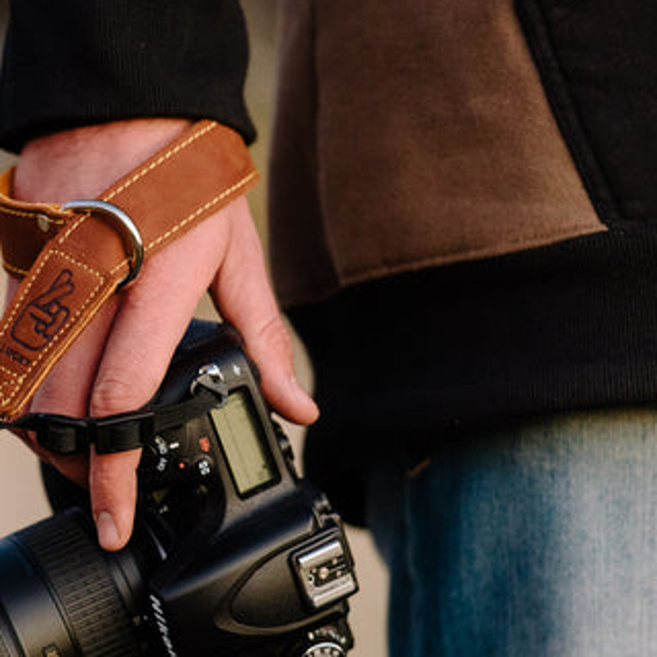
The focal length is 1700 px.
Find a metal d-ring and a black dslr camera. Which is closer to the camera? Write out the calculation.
Metal d-ring: at (122, 226), depth: about 58.9 cm
Black dslr camera: at (58, 612), depth: about 65.2 cm
Depths: 58.9 < 65.2
Answer: metal d-ring
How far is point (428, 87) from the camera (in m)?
0.60
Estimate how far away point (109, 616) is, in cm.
65.4
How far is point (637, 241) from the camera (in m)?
0.56
